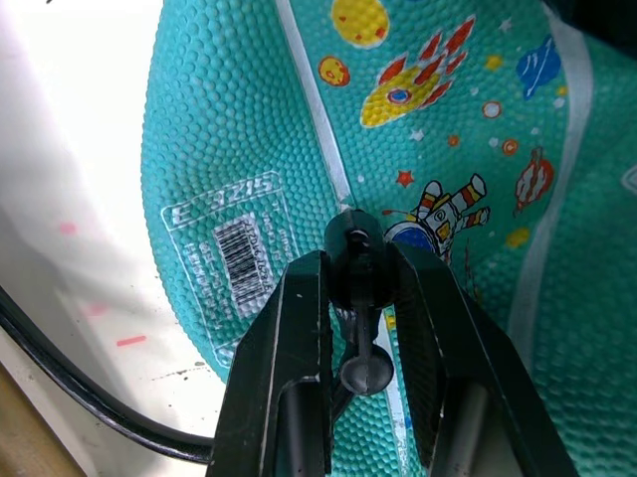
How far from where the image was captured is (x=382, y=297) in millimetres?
93

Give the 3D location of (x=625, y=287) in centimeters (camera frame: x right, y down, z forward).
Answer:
(6.1, 1.1, 7.7)

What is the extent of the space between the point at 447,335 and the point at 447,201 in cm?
5.6

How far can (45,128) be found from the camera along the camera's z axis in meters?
0.136

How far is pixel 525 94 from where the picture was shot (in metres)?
0.105

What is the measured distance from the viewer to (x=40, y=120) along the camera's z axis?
135mm

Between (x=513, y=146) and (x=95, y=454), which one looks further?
(x=95, y=454)

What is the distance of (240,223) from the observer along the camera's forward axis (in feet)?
0.345

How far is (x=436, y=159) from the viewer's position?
0.111 metres

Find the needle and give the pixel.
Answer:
(357,260)

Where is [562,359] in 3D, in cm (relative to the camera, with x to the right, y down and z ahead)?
(4.9, 2.6, 7.8)

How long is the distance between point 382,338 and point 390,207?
3.7 cm

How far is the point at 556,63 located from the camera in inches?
4.00

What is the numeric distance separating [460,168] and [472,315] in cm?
5.4

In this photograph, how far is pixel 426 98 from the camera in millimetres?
107

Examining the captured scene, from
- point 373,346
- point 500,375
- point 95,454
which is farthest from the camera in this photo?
point 95,454

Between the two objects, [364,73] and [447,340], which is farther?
[364,73]

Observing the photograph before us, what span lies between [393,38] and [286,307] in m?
0.073
